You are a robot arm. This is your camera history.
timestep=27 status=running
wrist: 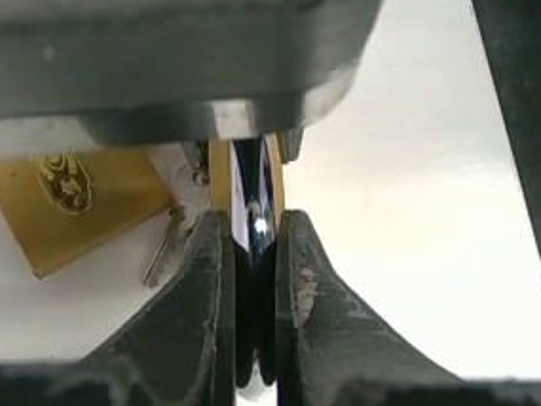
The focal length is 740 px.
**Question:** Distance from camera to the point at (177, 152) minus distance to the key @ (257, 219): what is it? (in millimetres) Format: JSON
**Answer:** {"estimate_mm": 111}

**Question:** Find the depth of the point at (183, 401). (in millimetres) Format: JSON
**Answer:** {"estimate_mm": 62}

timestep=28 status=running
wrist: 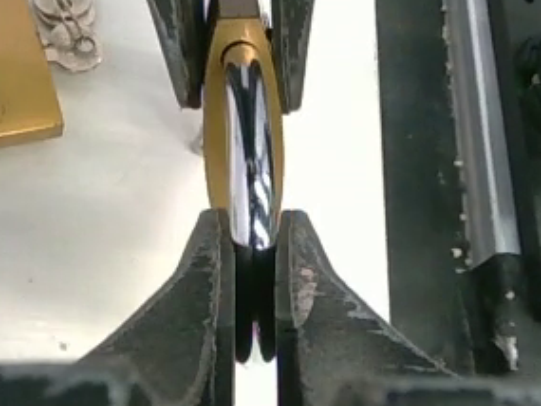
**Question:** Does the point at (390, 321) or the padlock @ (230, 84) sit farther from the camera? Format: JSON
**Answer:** {"estimate": "point at (390, 321)"}

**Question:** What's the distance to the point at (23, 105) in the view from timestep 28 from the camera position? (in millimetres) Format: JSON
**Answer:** {"estimate_mm": 226}

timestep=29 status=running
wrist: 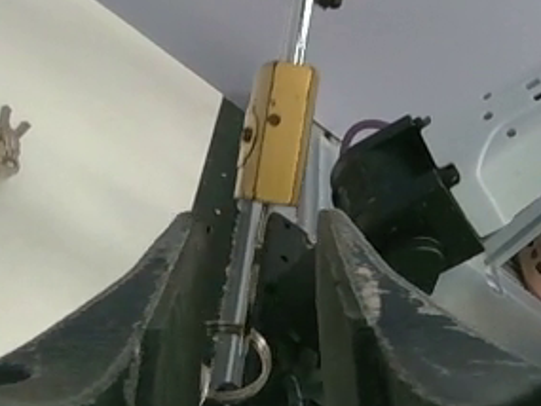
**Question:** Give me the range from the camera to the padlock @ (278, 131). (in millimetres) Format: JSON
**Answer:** {"estimate_mm": 131}

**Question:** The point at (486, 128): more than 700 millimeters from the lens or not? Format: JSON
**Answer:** {"estimate": false}

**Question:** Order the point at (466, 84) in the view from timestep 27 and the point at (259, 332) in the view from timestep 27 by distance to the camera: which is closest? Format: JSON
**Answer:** {"estimate": "point at (259, 332) in the view from timestep 27"}

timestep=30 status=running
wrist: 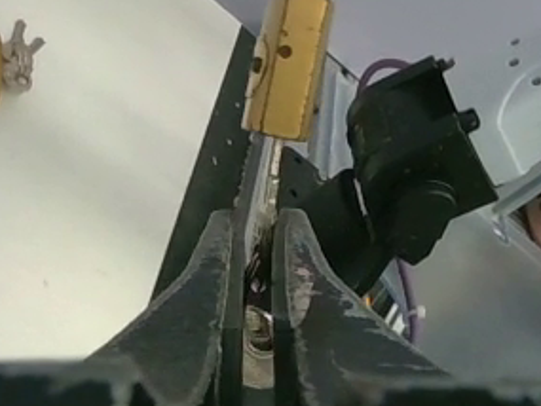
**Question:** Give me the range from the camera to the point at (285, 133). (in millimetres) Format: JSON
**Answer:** {"estimate_mm": 134}

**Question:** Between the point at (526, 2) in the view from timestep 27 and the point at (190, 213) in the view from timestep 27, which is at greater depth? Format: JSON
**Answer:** {"estimate": "point at (526, 2) in the view from timestep 27"}

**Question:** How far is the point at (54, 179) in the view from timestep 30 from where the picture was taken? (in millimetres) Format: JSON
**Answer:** {"estimate_mm": 382}

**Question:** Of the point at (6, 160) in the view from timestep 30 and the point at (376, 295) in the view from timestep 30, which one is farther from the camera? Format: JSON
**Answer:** {"estimate": "point at (376, 295) in the view from timestep 30"}

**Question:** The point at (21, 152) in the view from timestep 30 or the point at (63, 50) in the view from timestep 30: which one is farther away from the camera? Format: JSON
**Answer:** {"estimate": "point at (63, 50) in the view from timestep 30"}

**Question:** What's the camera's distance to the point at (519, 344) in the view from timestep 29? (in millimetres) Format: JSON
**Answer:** {"estimate_mm": 716}

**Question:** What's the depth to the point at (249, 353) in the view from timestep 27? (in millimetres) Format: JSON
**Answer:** {"estimate_mm": 122}

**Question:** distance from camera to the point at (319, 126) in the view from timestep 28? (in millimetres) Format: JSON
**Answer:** {"estimate_mm": 279}

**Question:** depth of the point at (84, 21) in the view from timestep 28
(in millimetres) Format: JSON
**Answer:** {"estimate_mm": 257}

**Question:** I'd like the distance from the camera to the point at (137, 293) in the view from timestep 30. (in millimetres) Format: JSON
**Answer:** {"estimate_mm": 378}

